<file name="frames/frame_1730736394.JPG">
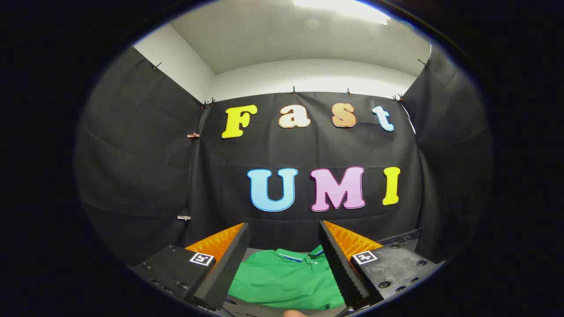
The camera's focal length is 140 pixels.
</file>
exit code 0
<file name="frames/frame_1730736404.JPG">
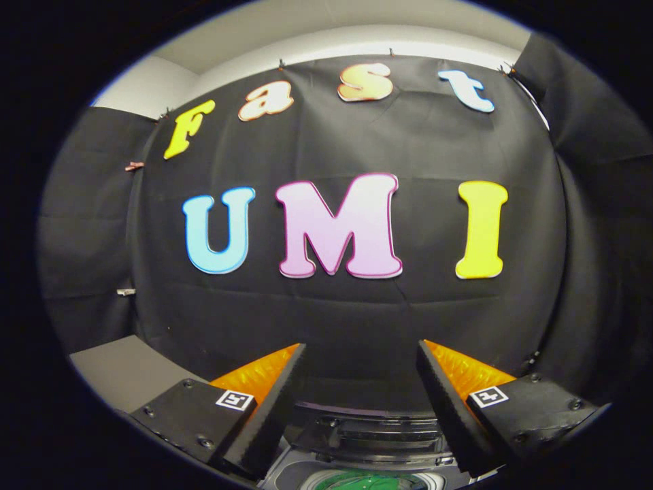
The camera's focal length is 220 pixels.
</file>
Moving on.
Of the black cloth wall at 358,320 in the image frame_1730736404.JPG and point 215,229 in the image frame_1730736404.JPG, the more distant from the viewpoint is point 215,229 in the image frame_1730736404.JPG.
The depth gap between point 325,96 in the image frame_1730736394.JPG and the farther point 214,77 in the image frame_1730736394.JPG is 19.1in.
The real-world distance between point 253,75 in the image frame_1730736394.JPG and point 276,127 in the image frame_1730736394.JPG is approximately 42.2in.
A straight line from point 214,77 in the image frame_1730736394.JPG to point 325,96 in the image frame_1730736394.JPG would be 65.4in long.
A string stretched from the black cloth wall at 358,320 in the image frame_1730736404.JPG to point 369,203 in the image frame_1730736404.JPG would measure 14.7in.
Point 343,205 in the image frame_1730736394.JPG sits 30.9in from the camera.
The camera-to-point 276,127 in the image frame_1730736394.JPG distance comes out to 38.4in.
